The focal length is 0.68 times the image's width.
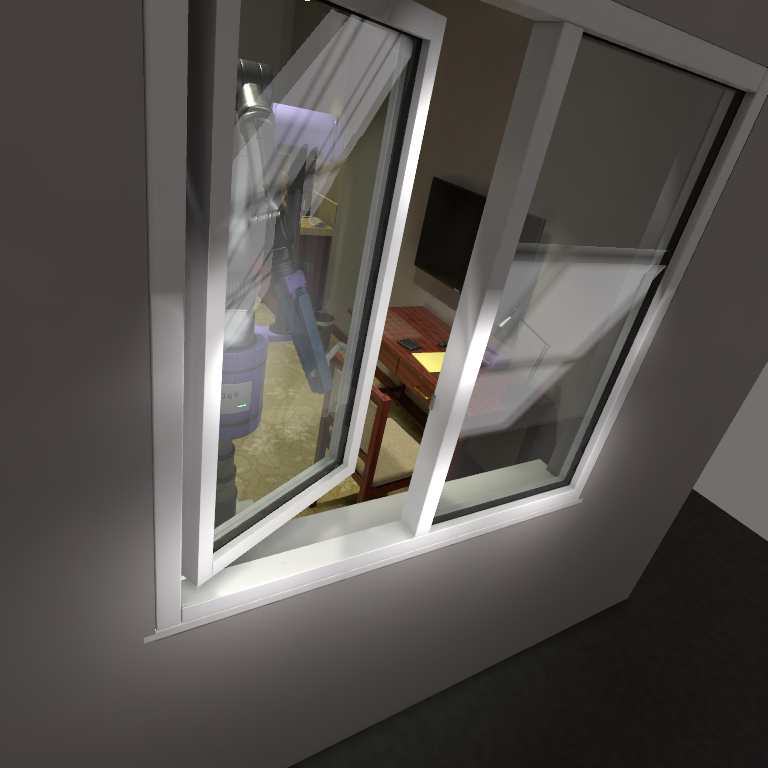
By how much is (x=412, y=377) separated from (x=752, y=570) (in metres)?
2.251

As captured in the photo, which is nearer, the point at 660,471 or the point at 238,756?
the point at 238,756

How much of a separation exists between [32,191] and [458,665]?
6.602ft

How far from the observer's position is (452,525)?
150.2cm

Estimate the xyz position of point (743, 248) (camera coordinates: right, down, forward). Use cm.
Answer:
(102.8, -38.7, 153.0)

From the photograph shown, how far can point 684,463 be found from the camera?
2.136 meters

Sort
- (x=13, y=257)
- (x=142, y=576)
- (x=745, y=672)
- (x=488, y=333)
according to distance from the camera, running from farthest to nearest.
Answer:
(x=745, y=672) → (x=488, y=333) → (x=142, y=576) → (x=13, y=257)

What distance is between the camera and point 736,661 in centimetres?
246.2

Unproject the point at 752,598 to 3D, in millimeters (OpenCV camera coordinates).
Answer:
(1959, 1140, 2846)

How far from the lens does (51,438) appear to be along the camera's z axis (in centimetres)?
80.2

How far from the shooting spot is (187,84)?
0.737m

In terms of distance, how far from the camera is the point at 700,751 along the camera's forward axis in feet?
6.738

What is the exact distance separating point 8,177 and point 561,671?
97.34 inches

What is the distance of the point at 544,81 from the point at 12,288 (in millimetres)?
887

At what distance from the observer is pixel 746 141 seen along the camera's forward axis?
1287 millimetres

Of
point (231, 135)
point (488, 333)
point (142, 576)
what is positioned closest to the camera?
point (231, 135)

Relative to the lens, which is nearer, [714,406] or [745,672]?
[714,406]

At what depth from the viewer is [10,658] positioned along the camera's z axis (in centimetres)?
96.7

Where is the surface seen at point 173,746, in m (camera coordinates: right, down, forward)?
(-0.533, 0.919, 1.357)

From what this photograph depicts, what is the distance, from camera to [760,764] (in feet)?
6.737

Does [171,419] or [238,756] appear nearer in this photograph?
[171,419]

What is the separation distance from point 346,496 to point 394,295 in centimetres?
161.0

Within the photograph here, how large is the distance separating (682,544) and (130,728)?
3009mm
